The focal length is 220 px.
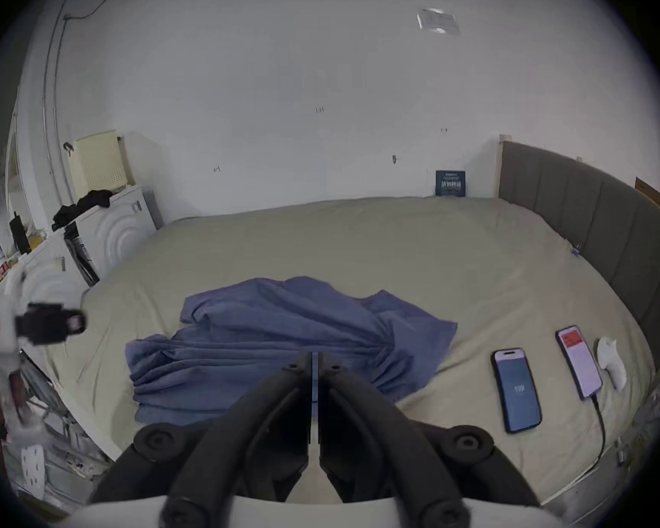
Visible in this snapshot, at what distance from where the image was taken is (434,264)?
1.670ft

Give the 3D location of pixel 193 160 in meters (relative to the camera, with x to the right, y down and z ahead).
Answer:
(-0.818, -0.631, 1.044)

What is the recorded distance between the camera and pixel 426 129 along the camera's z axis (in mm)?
872

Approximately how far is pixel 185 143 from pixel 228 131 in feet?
1.070

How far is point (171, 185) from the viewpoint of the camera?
1.138 meters

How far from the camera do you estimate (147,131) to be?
0.923 m

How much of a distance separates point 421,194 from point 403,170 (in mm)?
163

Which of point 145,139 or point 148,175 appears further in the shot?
point 148,175

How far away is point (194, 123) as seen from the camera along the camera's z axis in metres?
0.918

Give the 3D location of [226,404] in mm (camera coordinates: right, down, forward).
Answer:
(-151, 211, 256)

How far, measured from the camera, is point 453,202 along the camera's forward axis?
86.0 centimetres

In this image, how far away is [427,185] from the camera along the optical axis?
1.025 meters

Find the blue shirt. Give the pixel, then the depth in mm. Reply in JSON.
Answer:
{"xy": [277, 344], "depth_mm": 350}

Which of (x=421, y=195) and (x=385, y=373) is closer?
(x=385, y=373)

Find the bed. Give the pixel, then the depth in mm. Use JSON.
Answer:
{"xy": [447, 252], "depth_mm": 541}

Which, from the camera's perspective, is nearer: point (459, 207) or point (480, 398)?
point (480, 398)

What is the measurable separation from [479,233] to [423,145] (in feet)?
1.910

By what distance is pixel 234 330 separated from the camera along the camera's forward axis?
38.5 centimetres

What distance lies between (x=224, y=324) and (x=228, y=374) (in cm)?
11.9
